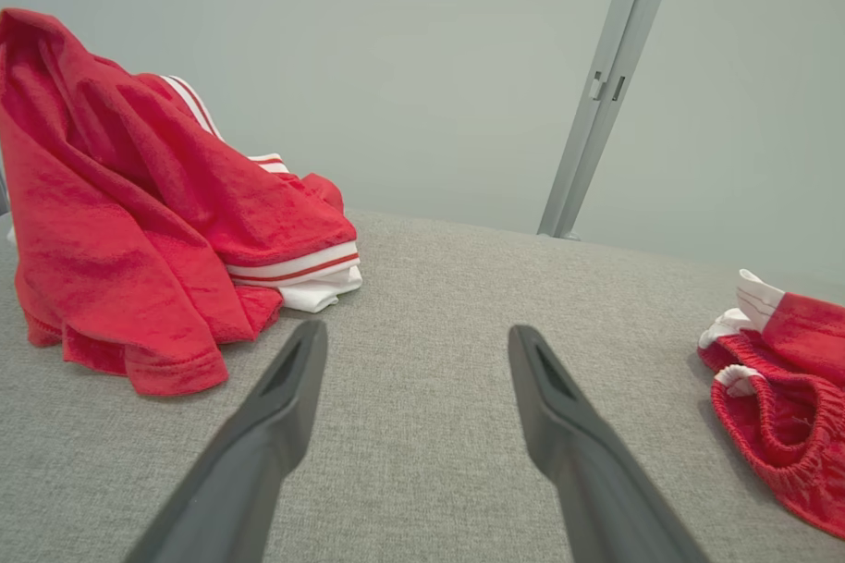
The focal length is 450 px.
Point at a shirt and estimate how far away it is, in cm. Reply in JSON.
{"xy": [122, 226], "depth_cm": 22.1}
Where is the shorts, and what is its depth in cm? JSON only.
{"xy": [825, 458], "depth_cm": 20.7}
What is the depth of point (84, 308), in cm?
21.3
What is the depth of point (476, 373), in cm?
26.4
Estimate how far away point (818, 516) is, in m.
0.212
